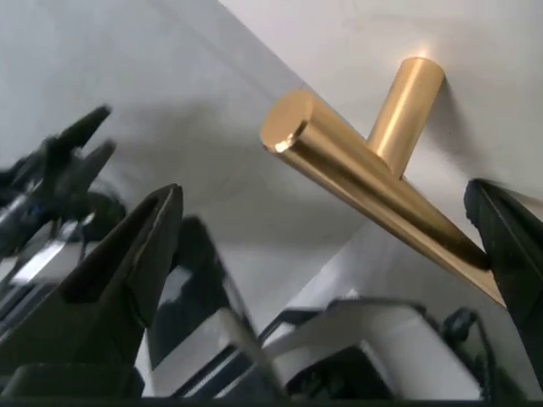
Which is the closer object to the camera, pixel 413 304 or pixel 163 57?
pixel 163 57

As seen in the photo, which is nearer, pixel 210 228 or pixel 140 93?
pixel 140 93

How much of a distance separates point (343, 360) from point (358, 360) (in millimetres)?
30

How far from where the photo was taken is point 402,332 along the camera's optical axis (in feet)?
2.375

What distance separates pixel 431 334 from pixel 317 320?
281 millimetres

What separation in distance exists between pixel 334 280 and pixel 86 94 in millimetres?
658

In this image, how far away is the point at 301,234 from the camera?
0.853m

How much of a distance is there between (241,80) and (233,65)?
0.090ft

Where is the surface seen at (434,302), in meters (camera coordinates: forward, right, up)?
(0.710, 0.325, -0.197)

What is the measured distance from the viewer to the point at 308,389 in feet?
2.410

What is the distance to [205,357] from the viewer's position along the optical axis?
0.502 m

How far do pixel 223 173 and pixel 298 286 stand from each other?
442mm

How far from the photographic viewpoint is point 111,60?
523 mm

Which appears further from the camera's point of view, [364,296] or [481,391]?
[364,296]

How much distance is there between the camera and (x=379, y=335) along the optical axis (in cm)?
75.9

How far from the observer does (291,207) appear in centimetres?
79.1

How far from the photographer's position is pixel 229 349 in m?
0.480

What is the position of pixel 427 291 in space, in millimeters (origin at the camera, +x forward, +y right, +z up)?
(731, 318, -179)

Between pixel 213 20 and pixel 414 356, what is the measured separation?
2.200ft

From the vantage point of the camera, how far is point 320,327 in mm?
869

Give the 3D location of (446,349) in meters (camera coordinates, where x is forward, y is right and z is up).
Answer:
(0.650, 0.319, -0.268)
